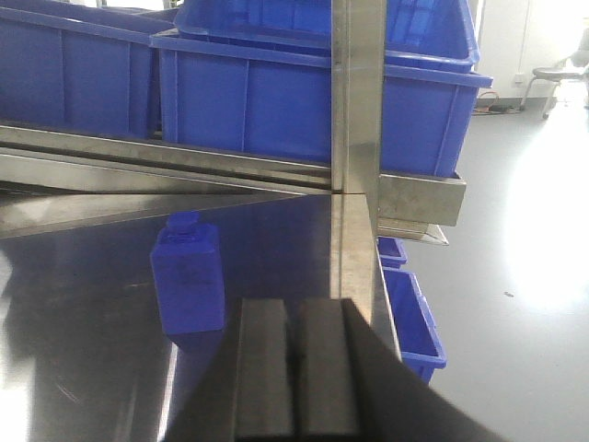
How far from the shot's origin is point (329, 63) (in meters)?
0.60

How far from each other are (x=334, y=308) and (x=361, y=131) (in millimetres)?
480

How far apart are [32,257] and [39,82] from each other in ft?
1.15

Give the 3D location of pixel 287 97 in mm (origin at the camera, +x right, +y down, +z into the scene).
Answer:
(-12, -153, 631)

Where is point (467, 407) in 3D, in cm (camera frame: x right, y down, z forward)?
(46.0, 53.9, 125.4)

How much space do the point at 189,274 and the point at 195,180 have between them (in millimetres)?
322

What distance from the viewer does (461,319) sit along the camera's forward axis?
1591mm

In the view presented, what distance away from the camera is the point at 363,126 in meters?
0.56

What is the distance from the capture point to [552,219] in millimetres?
2294

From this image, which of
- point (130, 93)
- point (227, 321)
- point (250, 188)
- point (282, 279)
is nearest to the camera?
point (227, 321)

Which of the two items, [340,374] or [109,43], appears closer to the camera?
[340,374]

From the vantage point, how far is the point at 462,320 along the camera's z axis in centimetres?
158.6

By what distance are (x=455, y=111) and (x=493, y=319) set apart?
46.79 inches

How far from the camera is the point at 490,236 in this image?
2.16 m

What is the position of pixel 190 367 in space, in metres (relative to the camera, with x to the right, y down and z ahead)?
(-0.071, 0.107, 0.308)

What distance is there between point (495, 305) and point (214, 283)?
1.57 meters

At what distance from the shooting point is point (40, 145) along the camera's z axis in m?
0.65

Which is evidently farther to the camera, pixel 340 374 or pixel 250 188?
pixel 250 188

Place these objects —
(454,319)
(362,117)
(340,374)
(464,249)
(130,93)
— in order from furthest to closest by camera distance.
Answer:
(464,249), (454,319), (130,93), (362,117), (340,374)

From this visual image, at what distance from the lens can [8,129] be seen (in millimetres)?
649

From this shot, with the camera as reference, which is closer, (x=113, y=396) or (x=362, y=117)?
(x=113, y=396)

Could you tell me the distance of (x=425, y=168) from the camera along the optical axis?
2.147 feet

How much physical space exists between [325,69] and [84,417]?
48.4 cm
